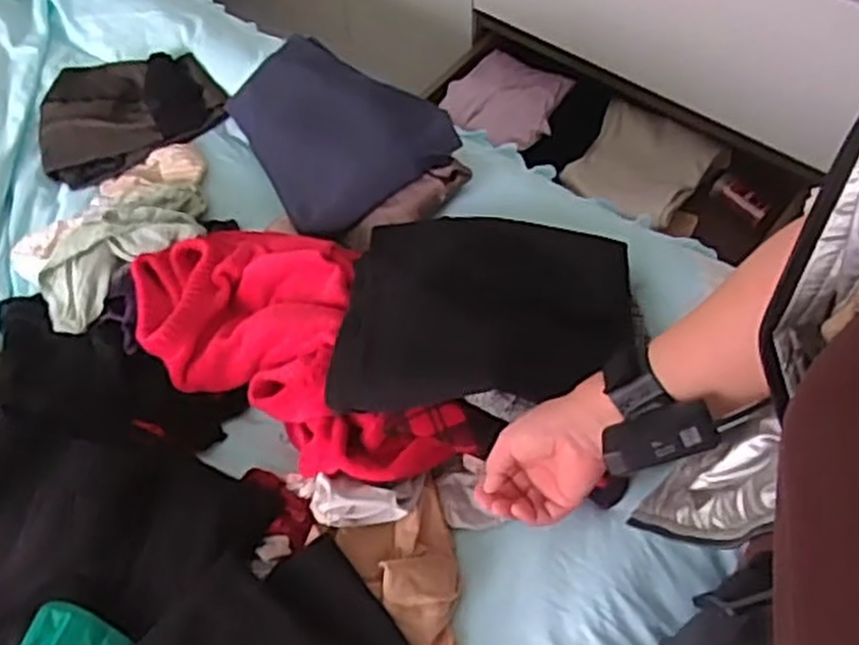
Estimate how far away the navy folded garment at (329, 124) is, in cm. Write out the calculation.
Endpoints: (286, 40), (392, 195)
True size ≈ 25.1 cm
Size in the image = √((392 - 286)² + (195 - 40)²) = 188 px
Focal length ≈ 810 px
Depth = focal length × true size / size in the image = 810 × 25.1 / 188 = 108.1 cm
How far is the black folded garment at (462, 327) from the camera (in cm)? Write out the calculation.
Endpoints: (343, 319), (633, 301)
True size ≈ 31.1 cm
Size in the image = √((633 - 343)² + (319 - 301)²) = 291 px
Depth = focal length × true size / size in the image = 810 × 31.1 / 291 = 86.6 cm
